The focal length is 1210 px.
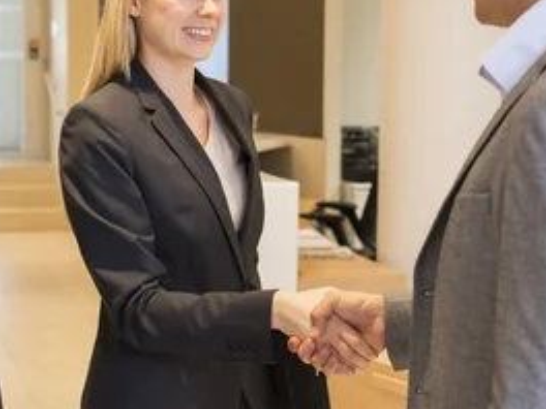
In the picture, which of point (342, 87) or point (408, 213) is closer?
point (408, 213)

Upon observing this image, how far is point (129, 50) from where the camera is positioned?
2384 millimetres

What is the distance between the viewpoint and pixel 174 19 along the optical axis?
2.35 m

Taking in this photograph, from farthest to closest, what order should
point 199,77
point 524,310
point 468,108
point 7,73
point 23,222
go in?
point 7,73, point 23,222, point 468,108, point 199,77, point 524,310

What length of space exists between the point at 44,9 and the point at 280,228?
14.4 metres

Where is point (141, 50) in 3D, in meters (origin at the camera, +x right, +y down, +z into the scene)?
(-0.26, -0.31, 2.40)

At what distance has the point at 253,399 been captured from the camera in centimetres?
235

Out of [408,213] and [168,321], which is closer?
[168,321]

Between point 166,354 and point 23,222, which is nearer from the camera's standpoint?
point 166,354

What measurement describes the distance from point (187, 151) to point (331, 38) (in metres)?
7.19

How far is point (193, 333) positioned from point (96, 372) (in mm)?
283

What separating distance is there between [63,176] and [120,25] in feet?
1.10

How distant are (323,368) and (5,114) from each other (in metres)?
17.0

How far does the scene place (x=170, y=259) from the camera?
87.9 inches

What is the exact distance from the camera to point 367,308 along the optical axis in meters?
2.15

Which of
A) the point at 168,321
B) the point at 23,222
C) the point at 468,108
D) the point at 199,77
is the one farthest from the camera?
the point at 23,222

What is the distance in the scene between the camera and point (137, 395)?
7.29 ft

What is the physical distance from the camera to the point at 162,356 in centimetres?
222

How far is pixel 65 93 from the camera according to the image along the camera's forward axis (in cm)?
1523

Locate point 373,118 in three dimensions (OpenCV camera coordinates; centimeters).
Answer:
(82, -70, 992)

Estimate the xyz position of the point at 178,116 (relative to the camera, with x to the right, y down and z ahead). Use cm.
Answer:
(-18, -17, 231)

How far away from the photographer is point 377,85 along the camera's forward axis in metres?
9.87

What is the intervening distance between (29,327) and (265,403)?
5.95 m
